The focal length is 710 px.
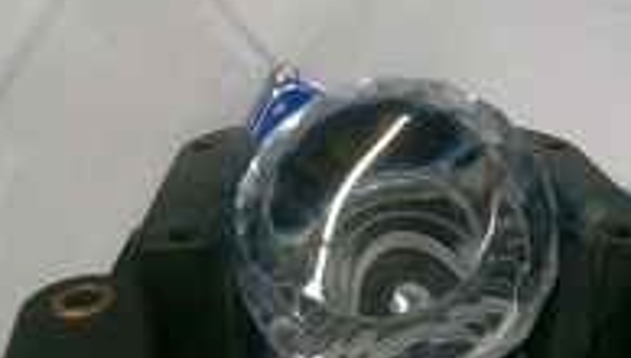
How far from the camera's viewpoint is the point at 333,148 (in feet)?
0.33

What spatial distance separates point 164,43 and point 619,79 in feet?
0.35

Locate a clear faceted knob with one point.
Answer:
(398,261)

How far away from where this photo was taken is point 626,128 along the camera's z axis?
0.15 metres

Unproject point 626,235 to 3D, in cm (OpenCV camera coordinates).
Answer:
(3.7, 0.7, 8.3)

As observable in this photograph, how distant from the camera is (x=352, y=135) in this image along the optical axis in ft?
0.33

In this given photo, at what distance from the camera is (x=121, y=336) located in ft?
0.23

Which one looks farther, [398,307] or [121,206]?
[121,206]

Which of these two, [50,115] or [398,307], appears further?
[50,115]

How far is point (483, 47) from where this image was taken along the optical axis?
0.16 metres

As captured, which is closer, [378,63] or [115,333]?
[115,333]

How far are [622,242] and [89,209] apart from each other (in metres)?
0.12

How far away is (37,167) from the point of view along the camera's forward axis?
170 mm

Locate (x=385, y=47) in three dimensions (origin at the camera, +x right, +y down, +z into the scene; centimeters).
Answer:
(1.7, -3.1, 16.8)

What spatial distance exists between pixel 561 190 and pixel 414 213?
0.066ft

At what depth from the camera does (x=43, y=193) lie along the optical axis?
168 millimetres

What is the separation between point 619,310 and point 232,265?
0.156 feet

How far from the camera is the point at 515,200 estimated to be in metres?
0.10
